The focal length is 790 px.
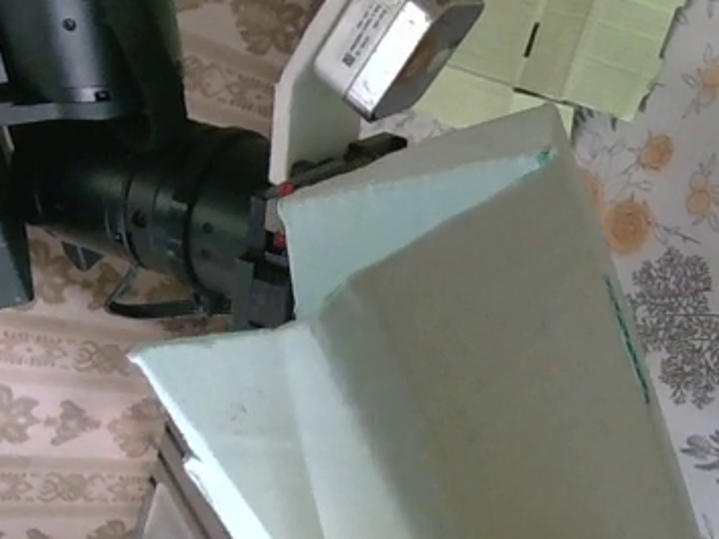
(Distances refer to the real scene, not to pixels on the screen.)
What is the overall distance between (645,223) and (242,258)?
8.91 inches

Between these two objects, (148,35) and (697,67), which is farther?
(697,67)

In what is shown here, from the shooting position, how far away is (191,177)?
26.9cm

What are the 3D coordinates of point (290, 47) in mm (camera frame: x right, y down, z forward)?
(-63, -210, 779)

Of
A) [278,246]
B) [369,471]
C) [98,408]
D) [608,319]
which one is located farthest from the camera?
[98,408]

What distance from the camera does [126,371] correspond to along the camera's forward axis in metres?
0.81

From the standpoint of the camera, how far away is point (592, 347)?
10.6 centimetres

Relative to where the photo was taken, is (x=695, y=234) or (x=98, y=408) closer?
(x=695, y=234)

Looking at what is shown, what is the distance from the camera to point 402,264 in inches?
3.18

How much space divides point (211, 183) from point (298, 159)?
0.108ft

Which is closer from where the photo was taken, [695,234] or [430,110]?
[695,234]

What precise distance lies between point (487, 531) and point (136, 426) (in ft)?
2.62

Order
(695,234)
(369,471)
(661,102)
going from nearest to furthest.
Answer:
(369,471) < (695,234) < (661,102)

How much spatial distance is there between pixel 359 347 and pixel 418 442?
0.45 inches

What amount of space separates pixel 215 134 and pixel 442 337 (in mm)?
213

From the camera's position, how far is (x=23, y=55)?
0.25 m

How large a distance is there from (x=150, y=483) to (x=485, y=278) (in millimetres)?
837

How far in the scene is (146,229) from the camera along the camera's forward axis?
0.28 m

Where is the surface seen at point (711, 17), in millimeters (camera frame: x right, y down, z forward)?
(170, -123, 368)

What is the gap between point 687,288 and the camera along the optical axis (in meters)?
0.35

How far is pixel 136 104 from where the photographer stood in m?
0.26

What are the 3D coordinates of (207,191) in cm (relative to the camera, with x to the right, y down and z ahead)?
(-4.8, -2.5, 26.7)

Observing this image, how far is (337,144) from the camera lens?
0.26 m
